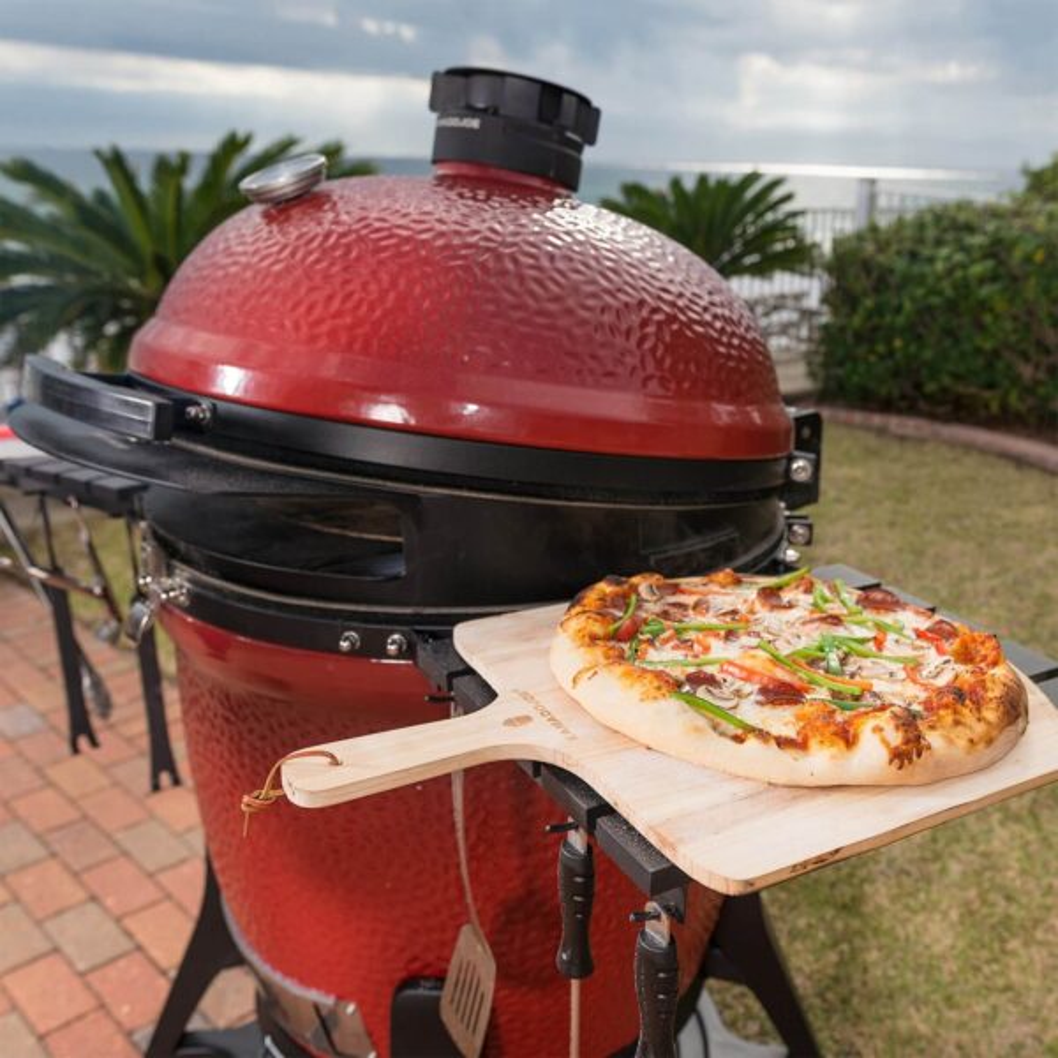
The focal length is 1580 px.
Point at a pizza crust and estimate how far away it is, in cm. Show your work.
Location: (769, 757)
Opposite edges: (558, 679), (1005, 753)
Apparent size = √((1005 − 558)² + (753 − 679)²) = 453 px
Physical size ≈ 28.4 cm
Depth = focal length × physical size / apparent size = 1580 × 28.4 / 453 = 99.1 cm
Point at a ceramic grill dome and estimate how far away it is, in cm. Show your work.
Location: (469, 320)
Opposite edges: (173, 283), (771, 362)
Apparent size = √((771 − 173)² + (362 − 283)²) = 603 px
Physical size ≈ 44.3 cm
Depth = focal length × physical size / apparent size = 1580 × 44.3 / 603 = 116.1 cm
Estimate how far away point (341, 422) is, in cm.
111.4
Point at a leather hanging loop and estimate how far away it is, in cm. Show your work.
Location: (275, 792)
Opposite edges: (244, 813), (328, 750)
Apparent size = √((328 − 244)² + (813 − 750)²) = 105 px
Physical size ≈ 6.6 cm
Depth = focal length × physical size / apparent size = 1580 × 6.6 / 105 = 99.3 cm
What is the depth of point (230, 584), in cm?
121.2
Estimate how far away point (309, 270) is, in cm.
116.4
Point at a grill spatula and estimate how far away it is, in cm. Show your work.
Location: (466, 954)
Opposite edges: (459, 771), (469, 1057)
Apparent size = √((469 − 459)² + (1057 − 771)²) = 286 px
Physical size ≈ 22.3 cm
Depth = focal length × physical size / apparent size = 1580 × 22.3 / 286 = 123.2 cm
